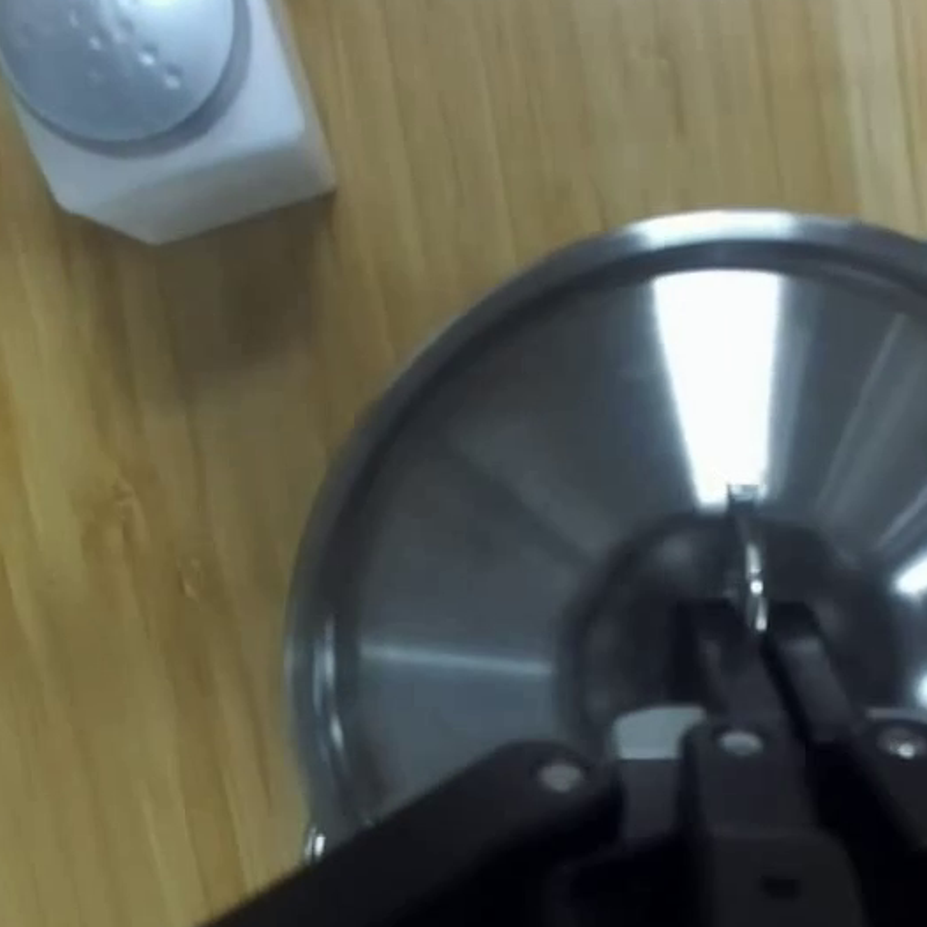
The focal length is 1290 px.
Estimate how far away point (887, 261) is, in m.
0.17
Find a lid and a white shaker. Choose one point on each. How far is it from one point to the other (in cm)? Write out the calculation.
Lid: pixel (762, 379), depth ≈ 17.5 cm
White shaker: pixel (143, 53), depth ≈ 15.9 cm
Difference across the image ≈ 8.8 cm
Depth difference = 17.5 - 15.9 = 1.6 cm
Distance = sqrt(difference across the image^2 + depth difference^2) = sqrt(8.8^2 + 1.6^2) = 8.9 cm
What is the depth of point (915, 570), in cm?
17.7
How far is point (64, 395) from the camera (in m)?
0.23
